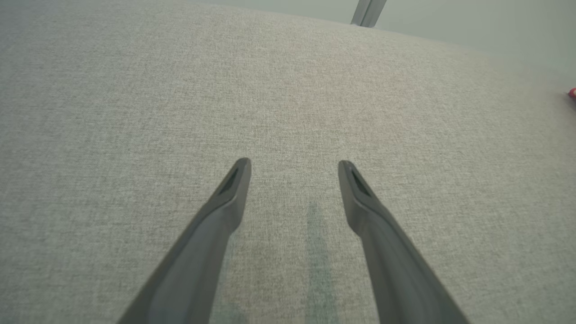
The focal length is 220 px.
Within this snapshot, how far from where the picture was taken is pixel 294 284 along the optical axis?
107 millimetres

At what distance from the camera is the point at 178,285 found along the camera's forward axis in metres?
0.06

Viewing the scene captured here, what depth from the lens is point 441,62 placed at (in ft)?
0.87

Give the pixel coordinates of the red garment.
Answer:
(573, 92)

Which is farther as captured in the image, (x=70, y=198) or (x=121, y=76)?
(x=121, y=76)

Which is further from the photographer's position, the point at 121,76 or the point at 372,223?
the point at 121,76

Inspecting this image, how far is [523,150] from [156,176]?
0.30 metres

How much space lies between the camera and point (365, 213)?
7.5cm

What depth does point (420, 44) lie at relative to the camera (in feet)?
0.97

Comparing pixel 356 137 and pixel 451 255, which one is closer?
pixel 451 255

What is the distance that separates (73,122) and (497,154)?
1.047 feet

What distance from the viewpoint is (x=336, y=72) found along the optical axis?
0.20 m

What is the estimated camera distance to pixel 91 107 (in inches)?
5.57

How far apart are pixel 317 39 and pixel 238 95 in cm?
13.0

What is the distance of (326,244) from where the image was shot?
11.9 cm

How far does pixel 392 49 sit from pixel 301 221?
24.4 cm

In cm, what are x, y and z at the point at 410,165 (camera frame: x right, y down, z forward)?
(8.9, 0.8, 15.7)

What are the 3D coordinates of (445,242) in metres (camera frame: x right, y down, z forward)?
(0.097, 0.054, 0.131)
